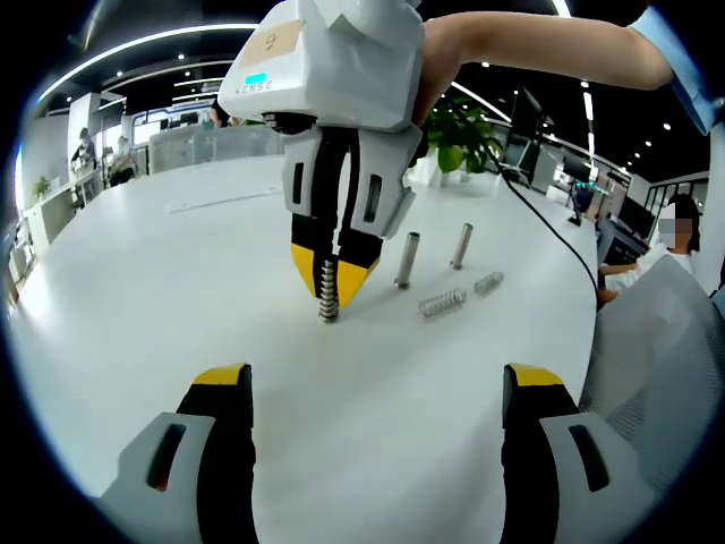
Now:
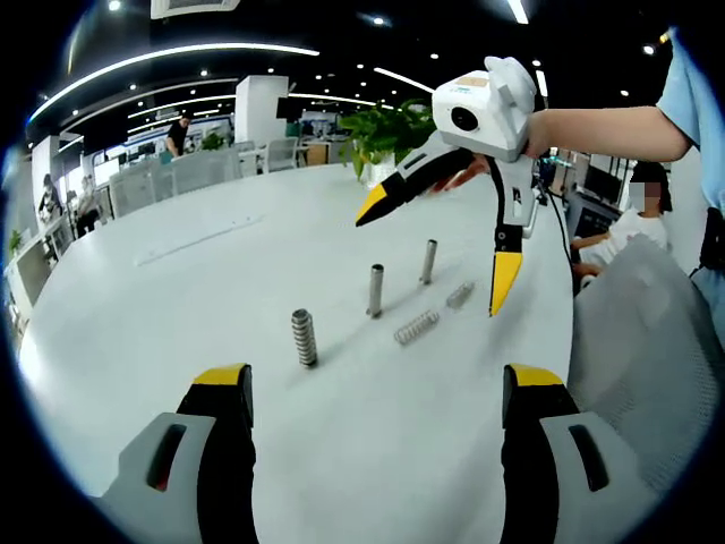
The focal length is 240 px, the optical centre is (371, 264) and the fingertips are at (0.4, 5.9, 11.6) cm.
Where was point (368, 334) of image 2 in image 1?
[393, 302]
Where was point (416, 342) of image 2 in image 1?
[439, 319]
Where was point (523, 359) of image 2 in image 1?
[532, 359]
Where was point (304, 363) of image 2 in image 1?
[323, 315]
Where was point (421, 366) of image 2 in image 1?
[442, 343]
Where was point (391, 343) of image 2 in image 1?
[415, 315]
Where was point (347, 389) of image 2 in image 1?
[363, 349]
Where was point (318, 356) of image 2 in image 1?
[339, 312]
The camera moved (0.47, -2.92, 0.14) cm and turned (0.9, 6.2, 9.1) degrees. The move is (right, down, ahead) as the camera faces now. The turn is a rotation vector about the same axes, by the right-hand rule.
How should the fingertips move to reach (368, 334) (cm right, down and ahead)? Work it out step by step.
Match in image 1: (393, 302)
Lens distortion: too large to triangulate
Estimated depth ≈ 22.3 cm
Right of the camera ≈ -0.3 cm
Down from the camera ≈ 6.7 cm
From the fingertips = (right, down, depth) − fingertips = (-0.3, 6.7, 22.3) − (0.4, 5.9, 11.6) = (-0.7, 0.8, 10.7) cm
Between the fingers? no
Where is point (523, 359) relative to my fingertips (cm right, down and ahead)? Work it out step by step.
Match in image 1: (532, 359)
Lens distortion: too large to triangulate
Estimated depth ≈ 19.2 cm
Right of the camera ≈ 15.3 cm
Down from the camera ≈ 9.5 cm
From the fingertips = (right, down, depth) − fingertips = (15.3, 9.5, 19.2) − (0.4, 5.9, 11.6) = (14.9, 3.6, 7.6) cm
Between the fingers? no
